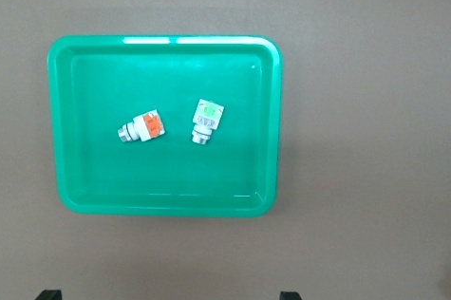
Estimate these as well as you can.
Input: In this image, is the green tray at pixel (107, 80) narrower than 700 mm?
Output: Yep.
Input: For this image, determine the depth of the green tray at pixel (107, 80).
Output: 553 mm.
